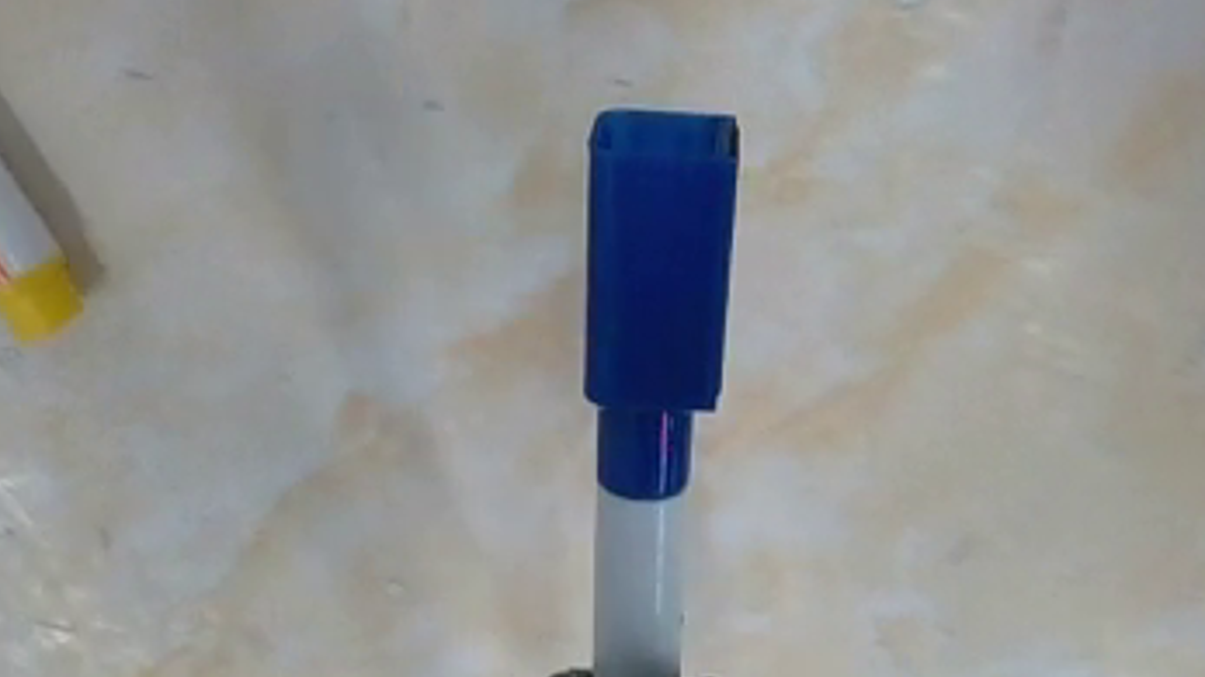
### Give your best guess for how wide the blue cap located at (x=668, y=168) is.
Roughly 0.011 meters.

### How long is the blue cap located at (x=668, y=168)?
Roughly 0.034 meters.

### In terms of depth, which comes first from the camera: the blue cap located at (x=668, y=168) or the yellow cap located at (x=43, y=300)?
The blue cap.

